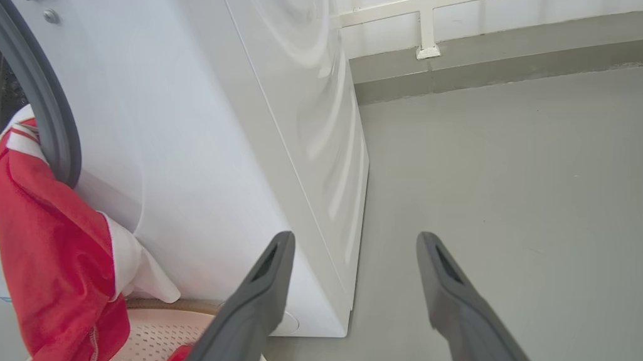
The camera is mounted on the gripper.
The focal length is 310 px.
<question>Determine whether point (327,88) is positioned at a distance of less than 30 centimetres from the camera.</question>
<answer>no</answer>
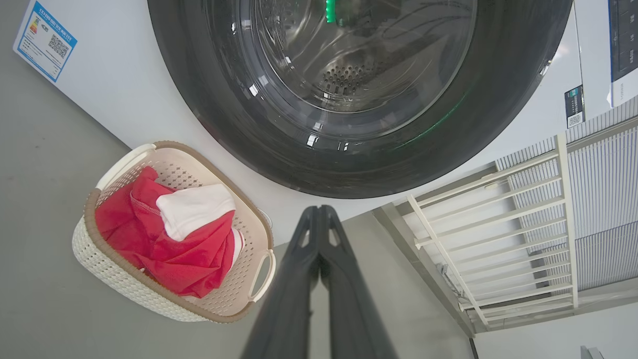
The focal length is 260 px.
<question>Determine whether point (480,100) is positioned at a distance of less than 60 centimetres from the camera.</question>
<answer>yes</answer>
